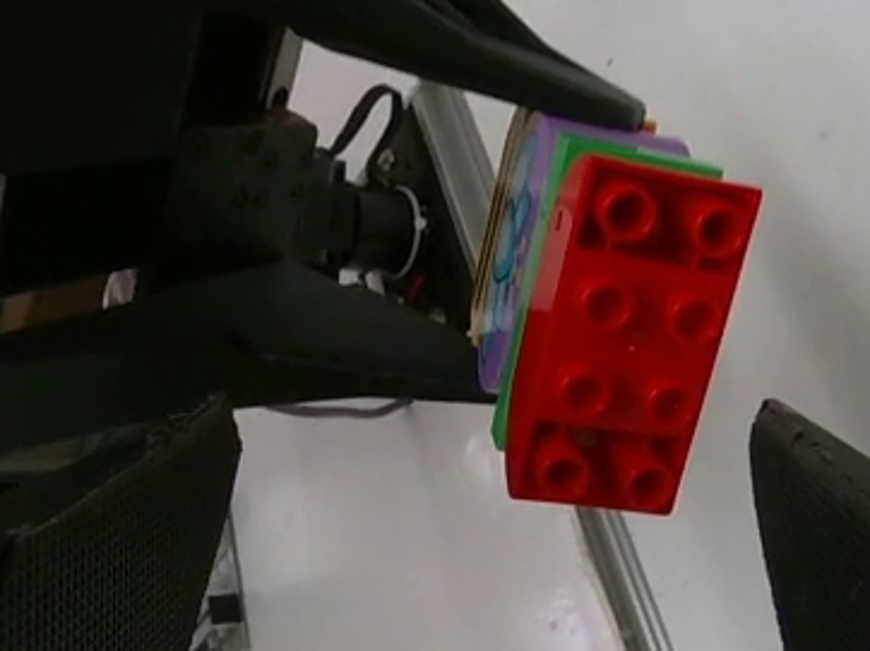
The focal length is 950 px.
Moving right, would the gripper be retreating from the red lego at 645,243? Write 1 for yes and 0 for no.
0

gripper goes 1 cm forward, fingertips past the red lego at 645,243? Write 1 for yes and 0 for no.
0

